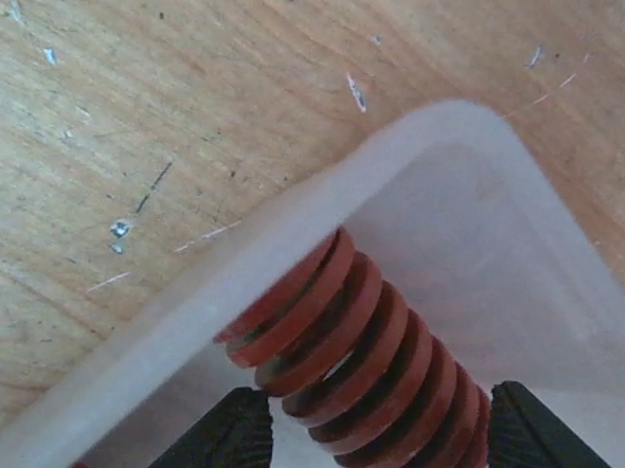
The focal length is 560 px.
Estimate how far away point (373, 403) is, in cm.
9.5
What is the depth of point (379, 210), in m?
0.120
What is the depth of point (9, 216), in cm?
9.8
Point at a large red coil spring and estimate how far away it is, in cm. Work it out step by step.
Position in the image: (334, 343)
Edges: (314, 439), (431, 334)
Apparent size = sqrt((431 - 314)**2 + (439 - 334)**2) = 157 px
True size ~ 2.8 cm
Depth = focal length * true size / apparent size = 560 * 2.8 / 157 = 10.0 cm
